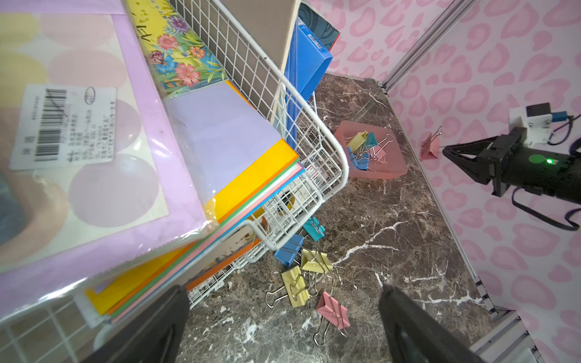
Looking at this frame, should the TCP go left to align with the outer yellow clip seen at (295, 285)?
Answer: no
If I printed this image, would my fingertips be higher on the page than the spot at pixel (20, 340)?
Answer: yes
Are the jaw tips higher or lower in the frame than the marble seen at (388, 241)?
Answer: lower
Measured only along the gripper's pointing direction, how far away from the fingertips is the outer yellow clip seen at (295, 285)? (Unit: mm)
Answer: 147 mm
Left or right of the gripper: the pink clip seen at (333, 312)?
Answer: right
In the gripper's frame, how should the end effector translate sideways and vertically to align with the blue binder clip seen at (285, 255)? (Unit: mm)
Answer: right: 3 mm, down: 170 mm
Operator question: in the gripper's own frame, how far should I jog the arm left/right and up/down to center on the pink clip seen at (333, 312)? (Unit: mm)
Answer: right: 79 mm, down: 229 mm
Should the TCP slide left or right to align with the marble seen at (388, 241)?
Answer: right
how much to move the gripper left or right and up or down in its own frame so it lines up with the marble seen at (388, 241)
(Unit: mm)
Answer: right: 232 mm, down: 227 mm
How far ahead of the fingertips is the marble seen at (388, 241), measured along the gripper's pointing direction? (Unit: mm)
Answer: 283 mm
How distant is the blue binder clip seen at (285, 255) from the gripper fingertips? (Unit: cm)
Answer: 25.5 cm
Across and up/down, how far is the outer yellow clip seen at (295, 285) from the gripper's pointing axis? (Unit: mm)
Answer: right: 18 mm, down: 186 mm
